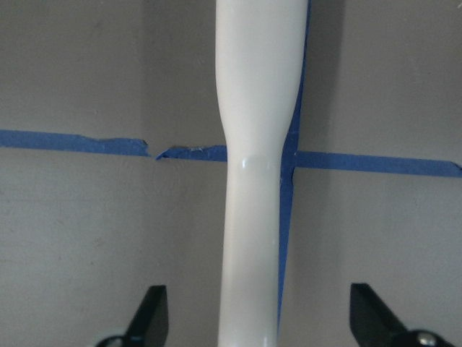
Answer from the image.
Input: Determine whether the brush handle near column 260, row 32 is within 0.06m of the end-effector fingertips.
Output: No
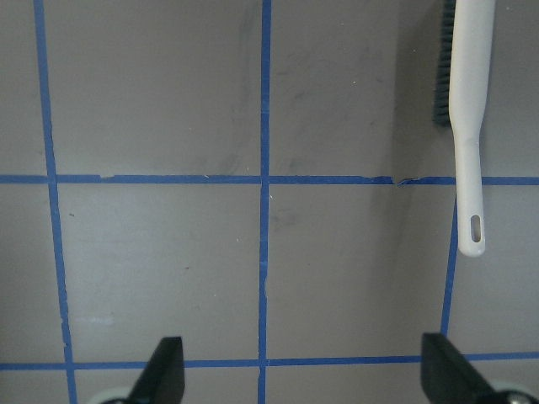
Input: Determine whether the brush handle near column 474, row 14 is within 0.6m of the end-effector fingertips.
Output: Yes
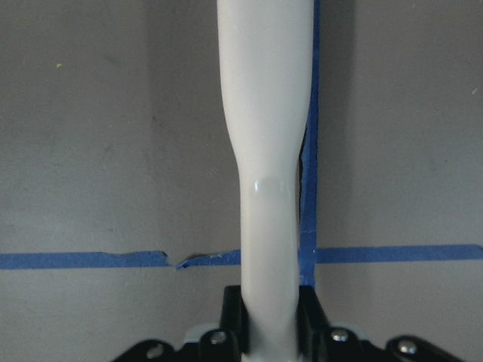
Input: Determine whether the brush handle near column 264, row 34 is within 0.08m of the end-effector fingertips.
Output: No
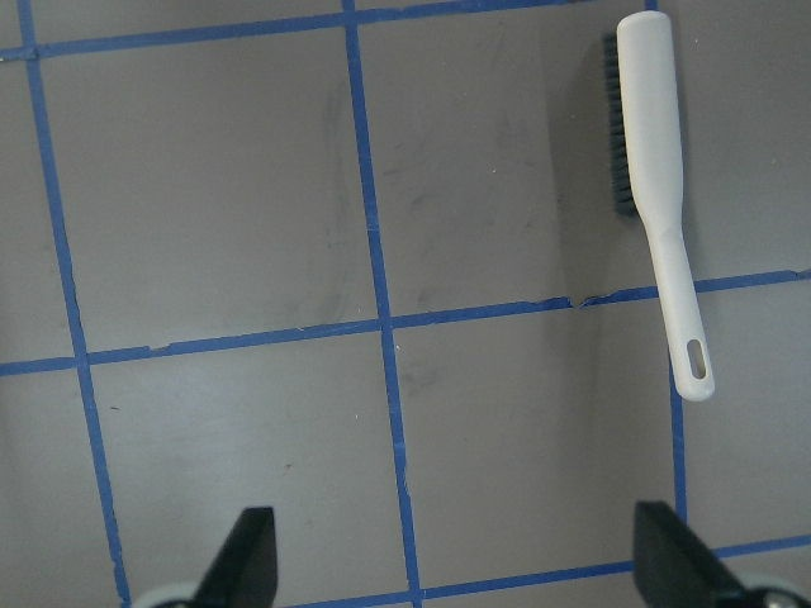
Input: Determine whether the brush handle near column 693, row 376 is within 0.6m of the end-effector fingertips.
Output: Yes
